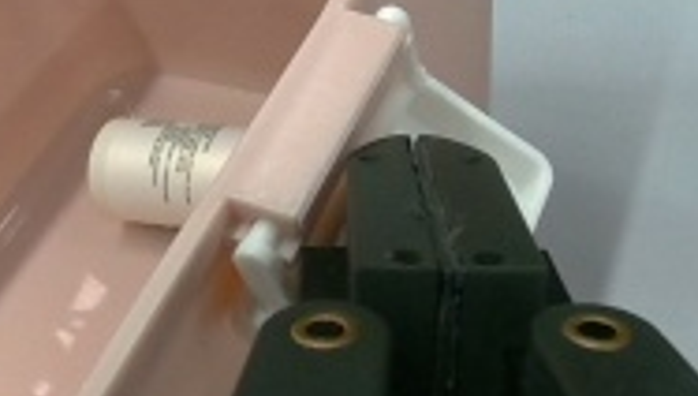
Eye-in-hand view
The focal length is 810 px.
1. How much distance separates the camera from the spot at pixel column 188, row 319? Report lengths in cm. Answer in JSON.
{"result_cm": 9}
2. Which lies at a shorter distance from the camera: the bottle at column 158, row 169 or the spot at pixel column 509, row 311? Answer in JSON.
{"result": "spot at pixel column 509, row 311"}
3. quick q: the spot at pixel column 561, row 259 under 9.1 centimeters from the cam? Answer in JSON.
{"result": false}
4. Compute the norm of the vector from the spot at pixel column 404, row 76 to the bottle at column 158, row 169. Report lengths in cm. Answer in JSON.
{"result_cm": 13}
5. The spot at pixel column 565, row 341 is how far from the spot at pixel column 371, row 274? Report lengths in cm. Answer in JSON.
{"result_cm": 2}
